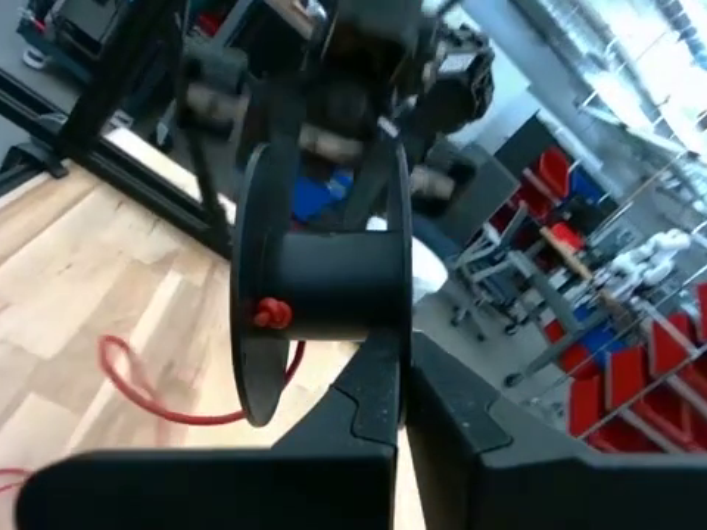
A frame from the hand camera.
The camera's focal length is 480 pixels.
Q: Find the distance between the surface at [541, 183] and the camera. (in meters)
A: 4.356 meters
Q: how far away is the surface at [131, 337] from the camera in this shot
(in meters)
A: 0.484 meters
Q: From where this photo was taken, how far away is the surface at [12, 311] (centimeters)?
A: 41.3 centimeters
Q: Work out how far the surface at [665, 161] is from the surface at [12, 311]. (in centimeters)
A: 536.7 centimeters
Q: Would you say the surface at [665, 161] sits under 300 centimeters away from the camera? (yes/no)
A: no
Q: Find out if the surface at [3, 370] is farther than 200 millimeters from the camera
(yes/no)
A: yes
